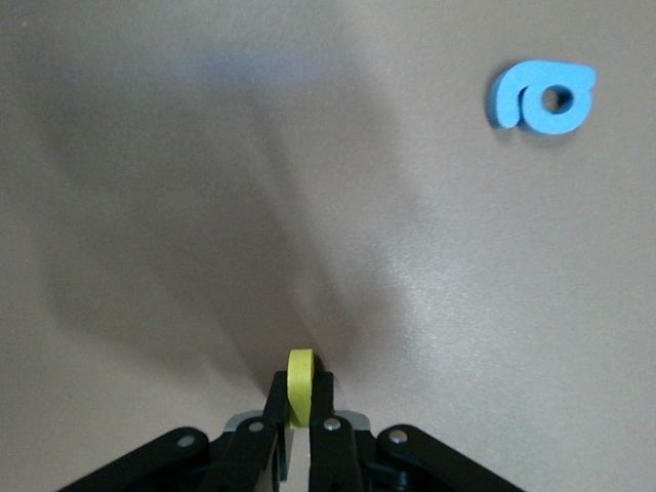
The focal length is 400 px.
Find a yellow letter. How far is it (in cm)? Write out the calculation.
Position in the image: (300, 396)
Endpoints: (296, 429), (302, 349)
Size in pixels = sqrt((302 - 296)^2 + (429 - 349)^2) = 80 px
True size: about 2.9 cm
Depth = focal length * true size / size in pixels = 400 * 2.9 / 80 = 14.5 cm
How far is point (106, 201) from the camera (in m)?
0.148
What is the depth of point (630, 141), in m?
0.148
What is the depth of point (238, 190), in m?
0.148
